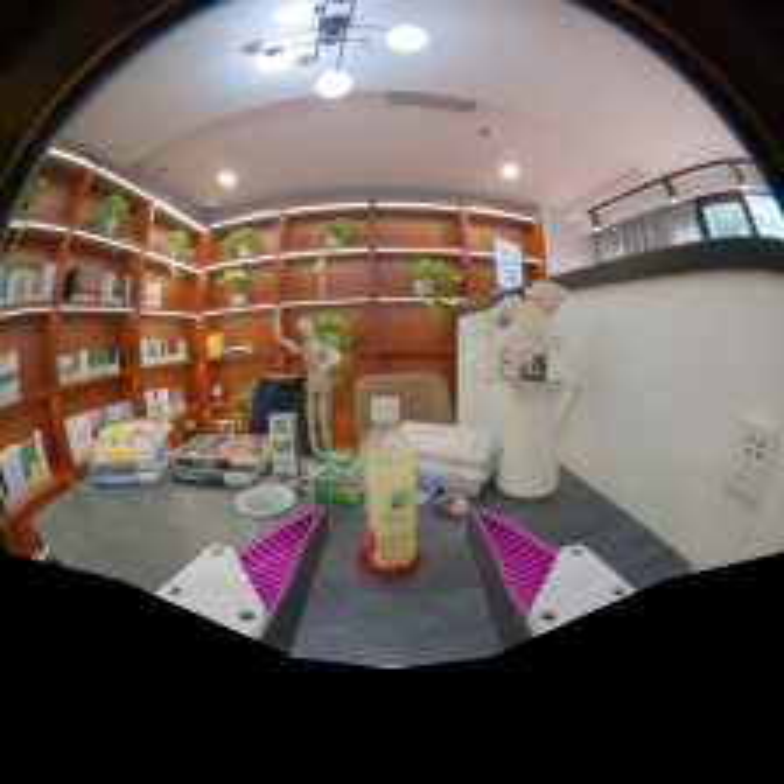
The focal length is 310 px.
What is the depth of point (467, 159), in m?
1.724
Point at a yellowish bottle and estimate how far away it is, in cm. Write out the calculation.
Location: (390, 547)
Edges: (365, 486), (414, 486)
Apparent span = 414 − 365 = 49 px
Actual span ≈ 5.0 cm
Distance = focal length × actual span / apparent span = 310 × 5.0 / 49 = 31.6 cm
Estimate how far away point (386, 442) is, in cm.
29.1
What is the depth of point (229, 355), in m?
2.477
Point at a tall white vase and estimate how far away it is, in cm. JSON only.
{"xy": [530, 460], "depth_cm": 48.0}
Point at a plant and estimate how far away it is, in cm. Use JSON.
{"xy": [330, 327], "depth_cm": 236.0}
